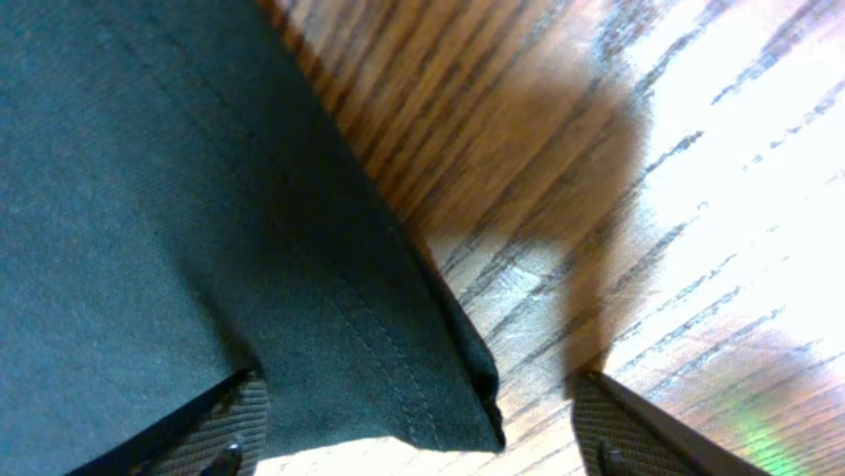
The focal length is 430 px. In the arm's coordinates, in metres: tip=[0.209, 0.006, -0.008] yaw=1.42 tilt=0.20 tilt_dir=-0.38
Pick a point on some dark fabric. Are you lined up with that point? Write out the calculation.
Dark fabric: pixel (206, 255)
Where the gripper would land: (417, 393)
Offset right in the image ≈ -0.039 m
Offset up in the image ≈ 0.035 m
Image right, in the arm's axes = (cos(yaw), sin(yaw)) = (cos(1.42), sin(1.42)) = (0.150, 0.989)
Image up, in the arm's axes = (-sin(yaw), cos(yaw)) = (-0.989, 0.150)
Move = offset right × image right + offset up × image up = -0.039 × (0.150, 0.989) + 0.035 × (-0.989, 0.150) = (-0.040, -0.033) m
Goal = tip + move = (0.209, 0.006) + (-0.040, -0.033) = (0.169, -0.027) m
Distance to move = √((-0.040)² + (-0.033)²) = 0.052 m
Lined up (within 0.02 m)? 0.052 ≥ 0.02, so no
